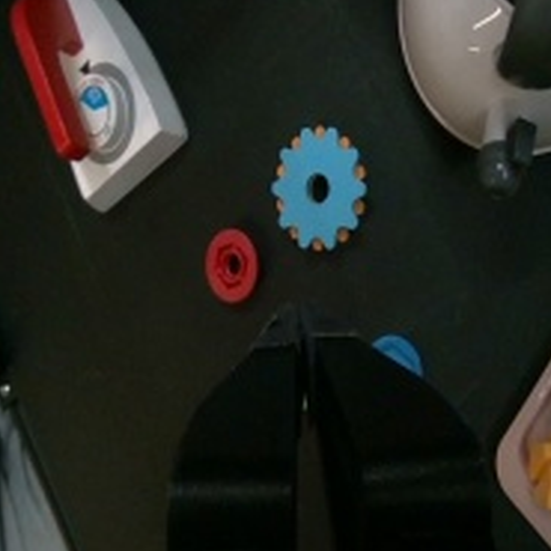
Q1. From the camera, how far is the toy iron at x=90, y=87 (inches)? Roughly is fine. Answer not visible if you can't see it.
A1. 10 inches

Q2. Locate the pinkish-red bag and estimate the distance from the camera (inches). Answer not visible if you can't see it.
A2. not visible

